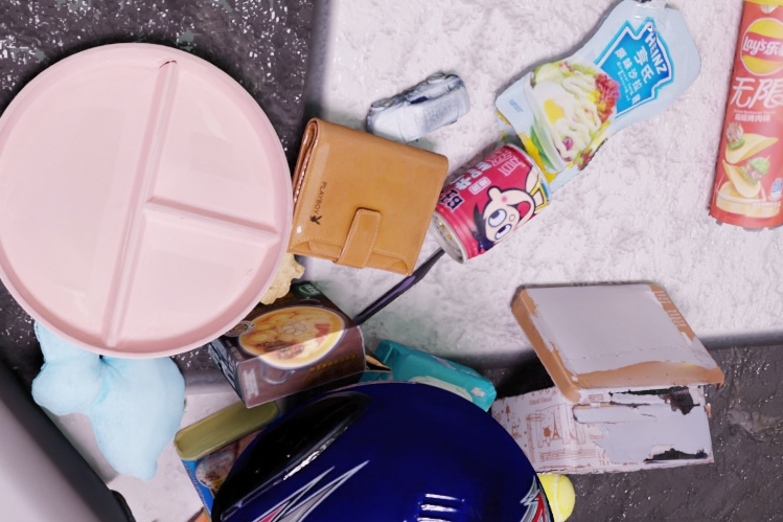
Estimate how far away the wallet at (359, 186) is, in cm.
77.5
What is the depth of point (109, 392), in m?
0.751
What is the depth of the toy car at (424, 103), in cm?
79.0
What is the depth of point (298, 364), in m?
0.763
